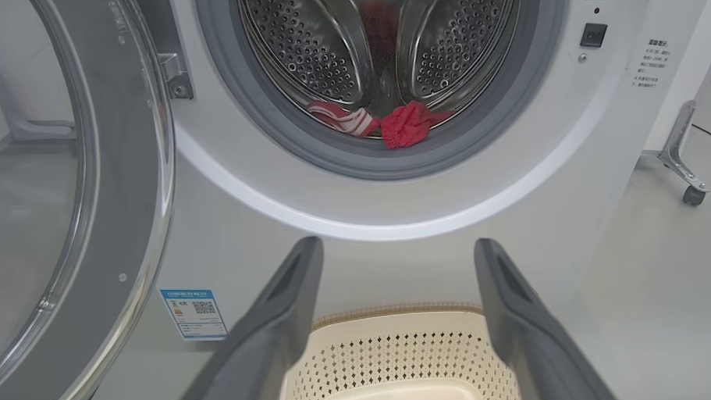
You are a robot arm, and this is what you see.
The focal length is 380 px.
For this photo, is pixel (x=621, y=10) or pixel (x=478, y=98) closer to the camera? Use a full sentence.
Comparing pixel (x=621, y=10) with pixel (x=478, y=98), the nearer to the camera is pixel (x=621, y=10).

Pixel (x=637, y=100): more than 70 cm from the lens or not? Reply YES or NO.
NO

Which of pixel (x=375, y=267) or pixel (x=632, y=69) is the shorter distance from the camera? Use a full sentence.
Of pixel (x=375, y=267) and pixel (x=632, y=69), the camera is closer to pixel (x=632, y=69).

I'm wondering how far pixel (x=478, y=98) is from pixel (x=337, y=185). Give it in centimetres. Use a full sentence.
Measured point to point, pixel (x=337, y=185) and pixel (x=478, y=98) are 18.2 cm apart.

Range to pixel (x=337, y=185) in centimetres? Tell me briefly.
The image puts pixel (x=337, y=185) at a depth of 43.0 cm.

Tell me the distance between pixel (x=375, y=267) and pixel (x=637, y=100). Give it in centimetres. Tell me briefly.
Going straight from pixel (x=375, y=267) to pixel (x=637, y=100) covers 34.4 cm.

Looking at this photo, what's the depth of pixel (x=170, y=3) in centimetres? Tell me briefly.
The range from the camera to pixel (x=170, y=3) is 31.5 cm.

